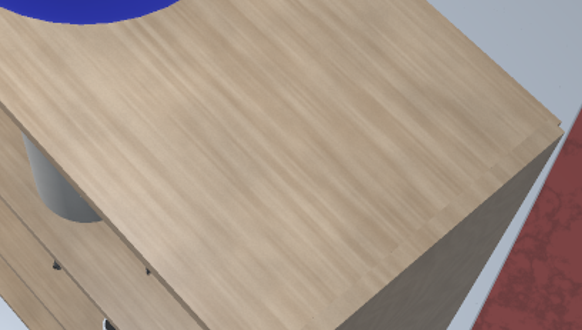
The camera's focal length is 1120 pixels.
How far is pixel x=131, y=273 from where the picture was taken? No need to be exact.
approximately 696 mm

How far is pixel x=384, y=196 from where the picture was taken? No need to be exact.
approximately 545 mm

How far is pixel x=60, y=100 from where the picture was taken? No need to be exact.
approximately 556 mm

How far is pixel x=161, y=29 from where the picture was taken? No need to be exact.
approximately 581 mm

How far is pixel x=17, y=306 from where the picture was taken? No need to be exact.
approximately 1032 mm

